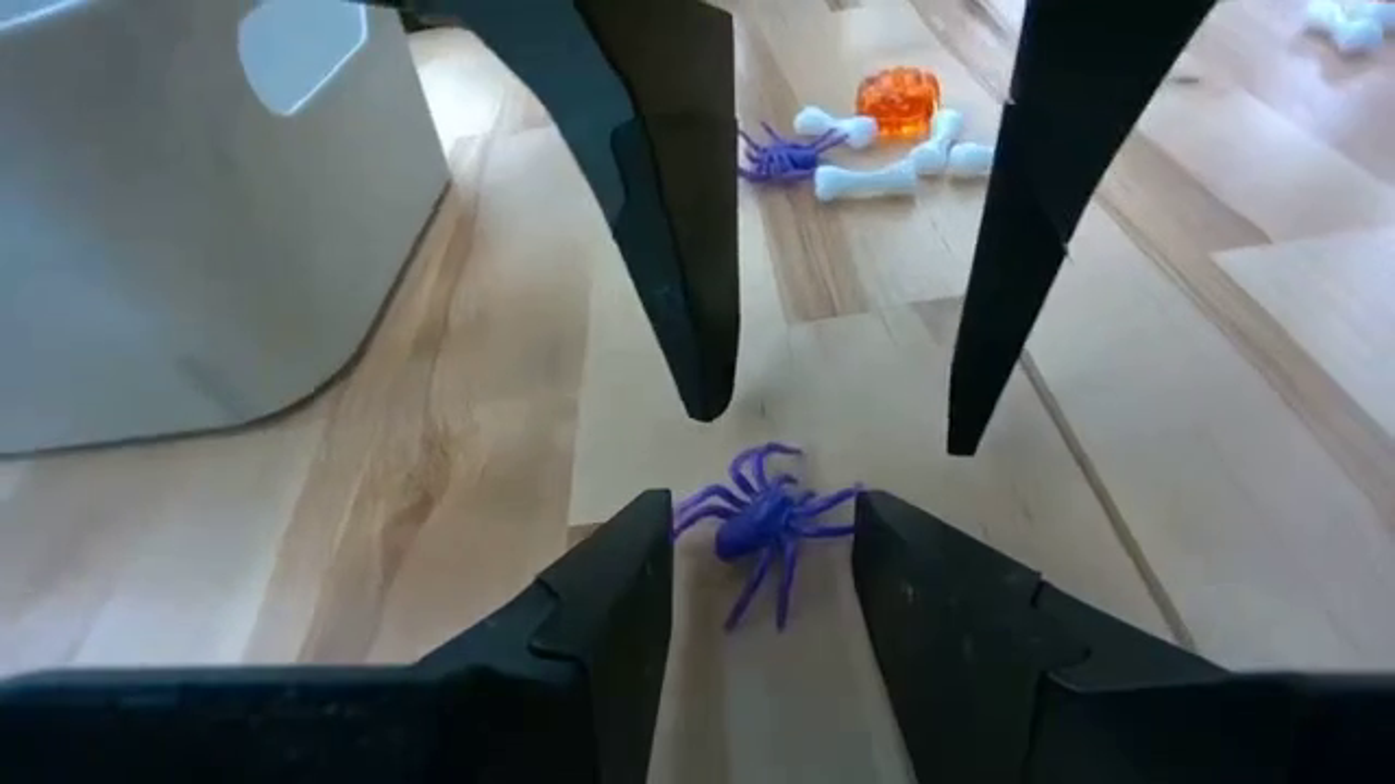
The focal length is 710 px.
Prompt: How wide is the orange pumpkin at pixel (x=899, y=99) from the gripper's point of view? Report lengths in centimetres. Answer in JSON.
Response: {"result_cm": 2.2}

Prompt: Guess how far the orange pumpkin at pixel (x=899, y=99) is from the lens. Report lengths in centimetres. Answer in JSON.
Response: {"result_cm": 19.6}

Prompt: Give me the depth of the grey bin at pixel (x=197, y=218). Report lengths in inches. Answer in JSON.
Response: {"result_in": 5.0}

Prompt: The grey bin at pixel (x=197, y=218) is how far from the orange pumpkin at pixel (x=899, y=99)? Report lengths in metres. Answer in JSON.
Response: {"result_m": 0.170}

